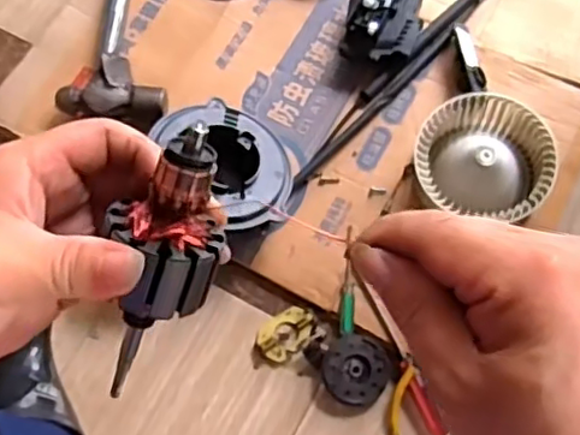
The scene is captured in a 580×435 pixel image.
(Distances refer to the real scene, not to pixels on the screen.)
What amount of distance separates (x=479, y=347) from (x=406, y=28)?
639 mm

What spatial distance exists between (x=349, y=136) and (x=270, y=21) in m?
0.18

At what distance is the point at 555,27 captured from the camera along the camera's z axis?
2.795ft

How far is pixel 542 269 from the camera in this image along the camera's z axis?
22.2 centimetres

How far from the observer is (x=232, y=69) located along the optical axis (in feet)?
2.81

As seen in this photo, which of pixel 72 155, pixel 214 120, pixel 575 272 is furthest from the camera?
pixel 214 120

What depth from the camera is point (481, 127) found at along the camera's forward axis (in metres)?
0.77

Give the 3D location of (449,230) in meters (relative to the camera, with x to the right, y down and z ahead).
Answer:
(0.054, 0.004, 0.243)

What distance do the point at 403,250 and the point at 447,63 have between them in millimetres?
631

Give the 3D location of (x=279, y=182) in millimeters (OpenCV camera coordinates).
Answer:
(-10, -38, 760)

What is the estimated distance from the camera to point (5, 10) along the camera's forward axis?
0.91m

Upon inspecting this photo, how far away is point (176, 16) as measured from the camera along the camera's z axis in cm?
87.5

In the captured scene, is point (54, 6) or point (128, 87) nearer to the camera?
point (128, 87)

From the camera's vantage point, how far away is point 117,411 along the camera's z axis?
2.481 feet

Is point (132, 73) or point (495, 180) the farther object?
point (132, 73)

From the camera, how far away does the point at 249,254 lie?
2.600ft

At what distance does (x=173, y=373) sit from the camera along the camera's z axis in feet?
2.52

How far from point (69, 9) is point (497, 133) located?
0.54 meters

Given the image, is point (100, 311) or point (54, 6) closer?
point (100, 311)

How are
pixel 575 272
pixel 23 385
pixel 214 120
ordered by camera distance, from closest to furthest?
pixel 575 272 < pixel 23 385 < pixel 214 120

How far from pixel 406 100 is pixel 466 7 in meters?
0.14

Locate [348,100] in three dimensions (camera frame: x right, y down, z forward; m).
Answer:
(0.069, -0.138, 0.837)

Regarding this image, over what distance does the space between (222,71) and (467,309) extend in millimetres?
662
